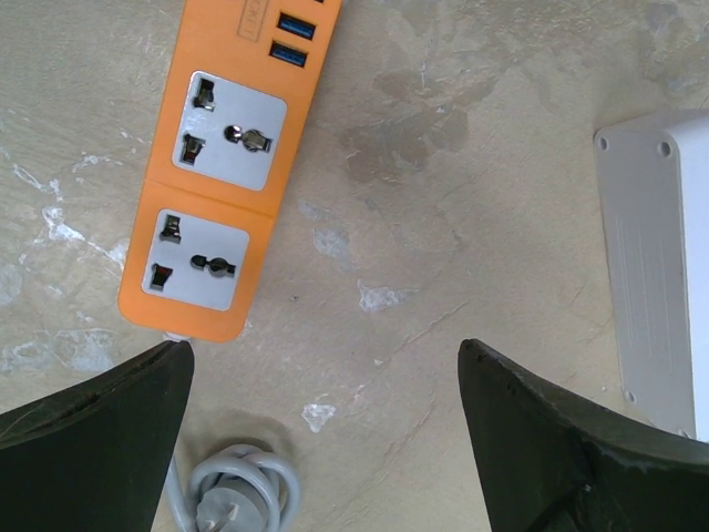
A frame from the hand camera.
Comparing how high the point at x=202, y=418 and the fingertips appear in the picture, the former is lower.
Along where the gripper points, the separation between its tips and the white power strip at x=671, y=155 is 0.074 m.
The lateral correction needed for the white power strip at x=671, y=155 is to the right.
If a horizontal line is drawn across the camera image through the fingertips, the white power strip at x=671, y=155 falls above it.
